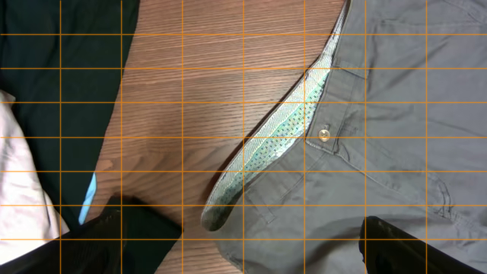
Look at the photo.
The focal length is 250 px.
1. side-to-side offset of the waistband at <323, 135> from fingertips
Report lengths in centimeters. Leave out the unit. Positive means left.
-10.3
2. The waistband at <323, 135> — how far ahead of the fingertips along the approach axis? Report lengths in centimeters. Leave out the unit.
21.9
